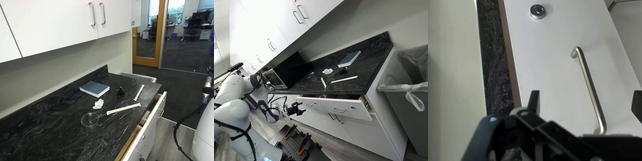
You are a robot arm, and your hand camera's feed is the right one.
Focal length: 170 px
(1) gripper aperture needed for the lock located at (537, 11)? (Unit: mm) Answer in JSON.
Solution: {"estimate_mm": 22}
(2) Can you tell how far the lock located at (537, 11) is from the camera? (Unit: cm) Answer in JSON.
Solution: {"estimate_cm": 24.7}
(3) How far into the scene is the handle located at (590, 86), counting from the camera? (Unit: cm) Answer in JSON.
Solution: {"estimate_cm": 18.6}
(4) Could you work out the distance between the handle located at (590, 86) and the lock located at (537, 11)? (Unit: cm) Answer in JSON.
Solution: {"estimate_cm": 13.5}
